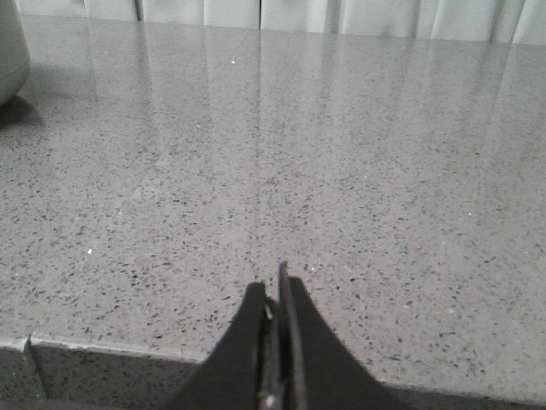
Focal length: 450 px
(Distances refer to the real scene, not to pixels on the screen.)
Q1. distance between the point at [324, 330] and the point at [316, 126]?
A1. My estimate is 319 millimeters.

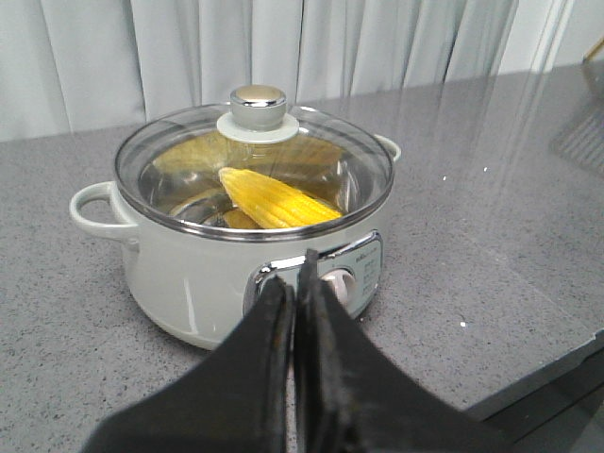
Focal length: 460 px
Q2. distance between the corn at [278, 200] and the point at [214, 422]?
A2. My estimate is 355 millimeters.

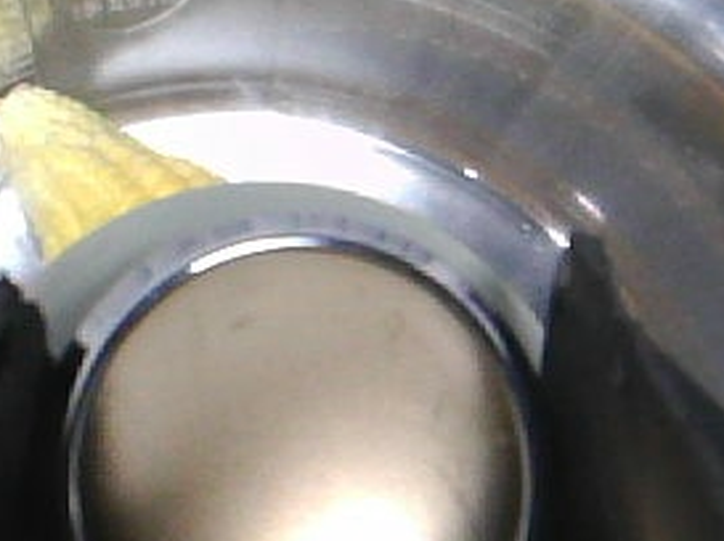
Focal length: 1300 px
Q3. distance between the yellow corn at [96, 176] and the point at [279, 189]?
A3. My estimate is 122 millimeters.

